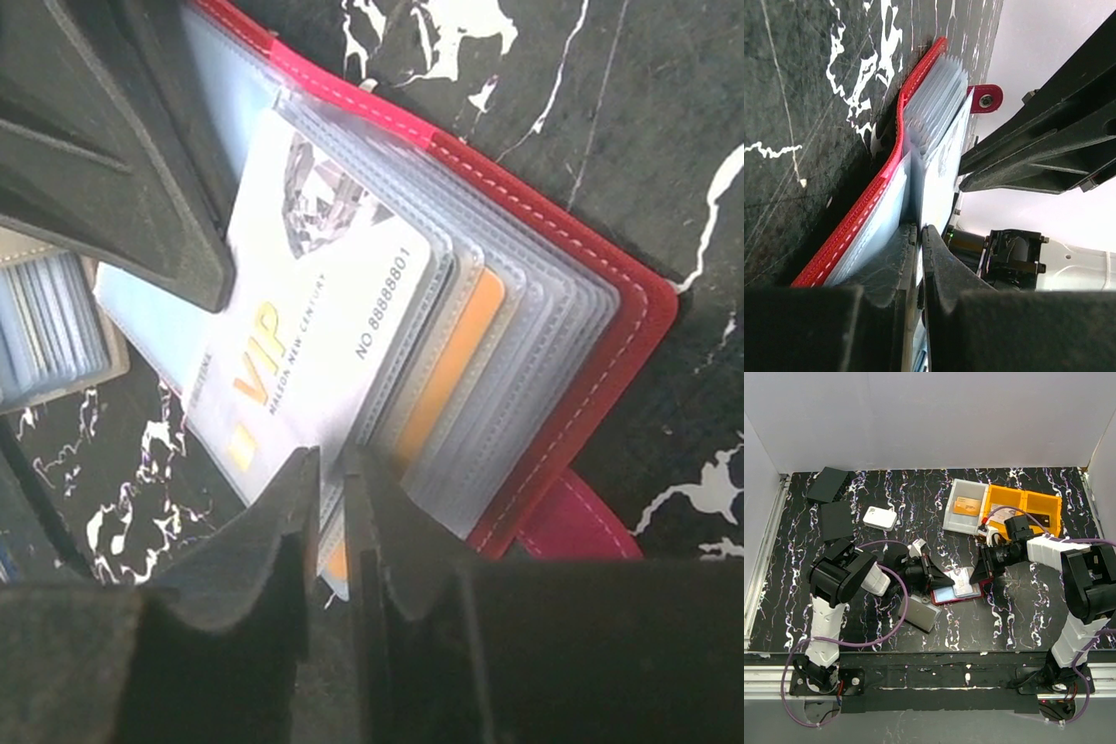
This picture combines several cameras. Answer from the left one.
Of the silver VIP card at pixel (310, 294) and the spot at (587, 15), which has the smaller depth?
The spot at (587, 15).
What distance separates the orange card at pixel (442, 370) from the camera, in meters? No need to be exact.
0.13 m.
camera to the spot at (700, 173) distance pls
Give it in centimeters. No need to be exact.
12 cm.
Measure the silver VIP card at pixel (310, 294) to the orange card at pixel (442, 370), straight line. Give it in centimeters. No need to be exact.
3 cm.
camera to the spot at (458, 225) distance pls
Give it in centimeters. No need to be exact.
13 cm.
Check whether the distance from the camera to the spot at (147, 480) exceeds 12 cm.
Yes.
